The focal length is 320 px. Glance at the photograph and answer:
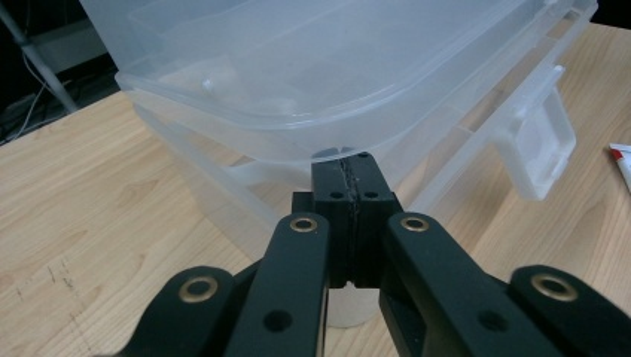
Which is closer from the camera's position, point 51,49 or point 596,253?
point 596,253

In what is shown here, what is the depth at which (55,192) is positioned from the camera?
28.7 cm

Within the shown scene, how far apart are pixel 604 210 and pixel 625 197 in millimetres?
25

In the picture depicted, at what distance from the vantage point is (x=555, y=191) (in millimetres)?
256

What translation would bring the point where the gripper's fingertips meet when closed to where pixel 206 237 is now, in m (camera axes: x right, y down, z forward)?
(-0.093, 0.043, 0.134)

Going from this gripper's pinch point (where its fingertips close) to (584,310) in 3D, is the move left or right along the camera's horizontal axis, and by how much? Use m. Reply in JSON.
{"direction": "right", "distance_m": 0.034}

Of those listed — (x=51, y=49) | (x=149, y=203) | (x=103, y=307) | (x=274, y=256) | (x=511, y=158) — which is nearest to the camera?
(x=274, y=256)

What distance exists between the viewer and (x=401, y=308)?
7.7 centimetres

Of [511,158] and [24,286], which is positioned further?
[24,286]

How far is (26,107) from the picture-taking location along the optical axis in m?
1.591

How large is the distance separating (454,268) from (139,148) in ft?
1.095

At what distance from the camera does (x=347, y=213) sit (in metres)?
0.086

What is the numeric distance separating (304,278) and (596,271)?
241mm

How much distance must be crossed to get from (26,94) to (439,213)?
84.04 inches

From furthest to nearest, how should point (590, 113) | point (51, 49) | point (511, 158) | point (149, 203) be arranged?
point (51, 49) > point (590, 113) > point (149, 203) > point (511, 158)

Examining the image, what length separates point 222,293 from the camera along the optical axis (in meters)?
0.058

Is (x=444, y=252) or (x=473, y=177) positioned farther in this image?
(x=473, y=177)

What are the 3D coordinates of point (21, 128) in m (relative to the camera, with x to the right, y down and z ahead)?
(-1.358, -0.232, 1.480)

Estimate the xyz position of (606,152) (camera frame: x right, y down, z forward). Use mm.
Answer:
(254, -23, 280)

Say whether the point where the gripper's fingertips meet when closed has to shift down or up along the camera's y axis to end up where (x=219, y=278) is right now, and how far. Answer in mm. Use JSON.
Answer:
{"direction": "down", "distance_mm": 17}

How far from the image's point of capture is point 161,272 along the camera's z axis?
227 millimetres

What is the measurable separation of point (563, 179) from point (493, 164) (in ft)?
0.175

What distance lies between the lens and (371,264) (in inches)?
3.55

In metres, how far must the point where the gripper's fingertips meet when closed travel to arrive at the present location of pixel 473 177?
0.199

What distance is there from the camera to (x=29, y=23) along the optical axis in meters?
1.356

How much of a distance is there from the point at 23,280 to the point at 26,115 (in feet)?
5.943

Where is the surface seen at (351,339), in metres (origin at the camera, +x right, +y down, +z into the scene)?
(0.021, 0.095, 0.190)
